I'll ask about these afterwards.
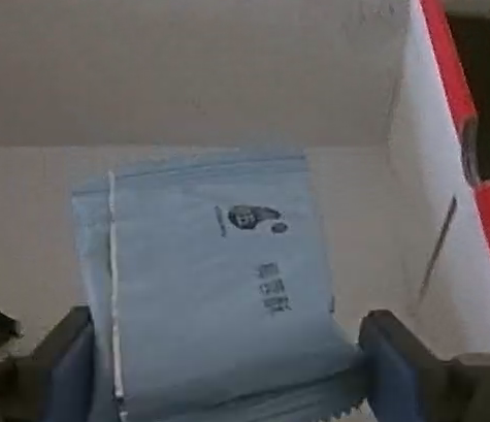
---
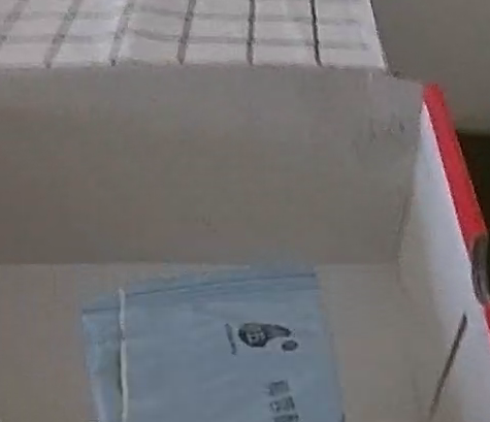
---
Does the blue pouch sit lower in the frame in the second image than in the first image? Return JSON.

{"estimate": "yes"}

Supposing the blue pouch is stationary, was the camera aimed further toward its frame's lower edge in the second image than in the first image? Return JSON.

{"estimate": "no"}

